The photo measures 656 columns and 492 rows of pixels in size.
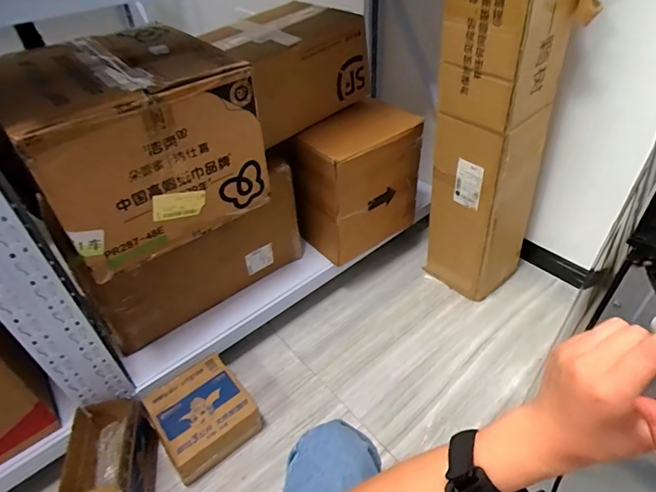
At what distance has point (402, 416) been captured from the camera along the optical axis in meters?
1.027

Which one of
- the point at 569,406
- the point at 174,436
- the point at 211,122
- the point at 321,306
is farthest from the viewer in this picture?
the point at 321,306

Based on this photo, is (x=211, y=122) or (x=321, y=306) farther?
(x=321, y=306)

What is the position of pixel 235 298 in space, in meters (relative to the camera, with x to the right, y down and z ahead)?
(-0.259, 0.149, 1.191)

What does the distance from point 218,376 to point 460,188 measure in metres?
0.806

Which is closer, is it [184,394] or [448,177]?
[184,394]

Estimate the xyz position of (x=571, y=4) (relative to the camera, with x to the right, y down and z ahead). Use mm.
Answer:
(512, -507, 867)

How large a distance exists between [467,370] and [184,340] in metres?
0.767

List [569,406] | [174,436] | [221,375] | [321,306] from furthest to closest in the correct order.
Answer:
[321,306] → [221,375] → [174,436] → [569,406]

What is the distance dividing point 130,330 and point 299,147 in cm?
62.0

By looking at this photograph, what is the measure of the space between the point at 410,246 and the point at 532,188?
0.491 m

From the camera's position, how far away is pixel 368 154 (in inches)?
42.77

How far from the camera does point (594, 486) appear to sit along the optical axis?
0.723m

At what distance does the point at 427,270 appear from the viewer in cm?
149.0

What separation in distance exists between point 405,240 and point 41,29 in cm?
140.6

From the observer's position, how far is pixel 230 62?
0.766 meters

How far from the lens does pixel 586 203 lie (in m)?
1.232

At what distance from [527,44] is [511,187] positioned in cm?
36.8

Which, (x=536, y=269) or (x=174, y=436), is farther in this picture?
(x=536, y=269)

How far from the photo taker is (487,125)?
0.974 metres

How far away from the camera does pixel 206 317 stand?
115.1 cm

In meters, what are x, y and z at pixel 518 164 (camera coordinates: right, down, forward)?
(0.484, -0.207, 1.053)

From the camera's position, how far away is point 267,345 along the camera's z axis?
1.245 metres
